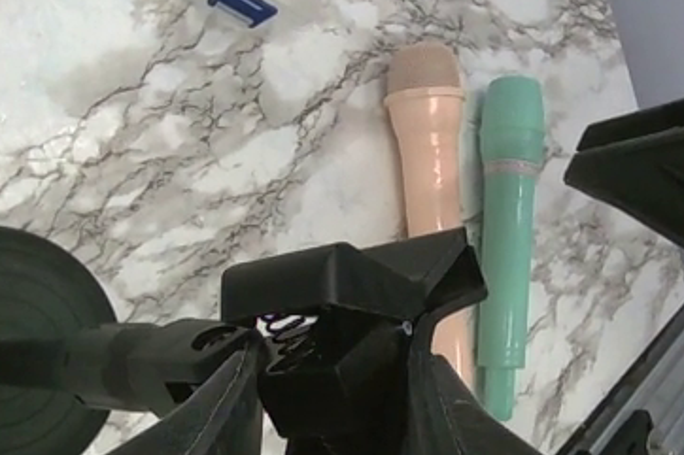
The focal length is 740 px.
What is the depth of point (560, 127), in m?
0.607
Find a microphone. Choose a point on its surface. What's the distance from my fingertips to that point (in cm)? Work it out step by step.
Where the fingertips would meet: at (341, 372), depth ≈ 14.9 cm
Microphone: at (513, 110), depth ≈ 51.0 cm
Ahead = object depth - fingertip depth = 51.0 - 14.9 = 36.1 cm
Right of the fingertips ≈ 10.2 cm
Down from the fingertips ≈ -13.5 cm
Total distance = √(ahead² + right² + down²) = √(36.1² + 10.2² + (-13.5)²) = 39.9 cm
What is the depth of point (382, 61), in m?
0.471
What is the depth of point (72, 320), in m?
0.309
